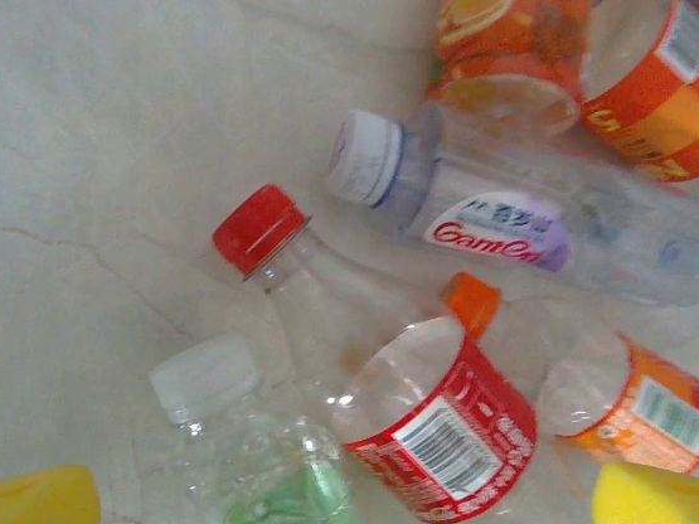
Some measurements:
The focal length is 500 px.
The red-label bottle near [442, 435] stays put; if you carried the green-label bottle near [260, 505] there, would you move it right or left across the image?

Right.

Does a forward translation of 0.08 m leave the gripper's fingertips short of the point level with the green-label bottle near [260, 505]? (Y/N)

N.

